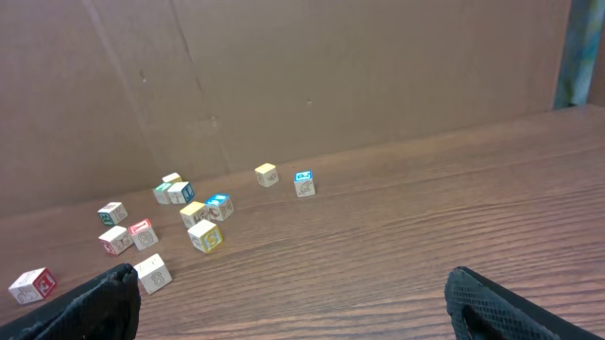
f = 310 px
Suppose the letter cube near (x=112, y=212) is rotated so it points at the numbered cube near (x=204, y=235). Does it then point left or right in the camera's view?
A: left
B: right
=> B
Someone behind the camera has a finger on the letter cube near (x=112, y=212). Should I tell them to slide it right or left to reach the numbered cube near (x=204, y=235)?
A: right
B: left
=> A
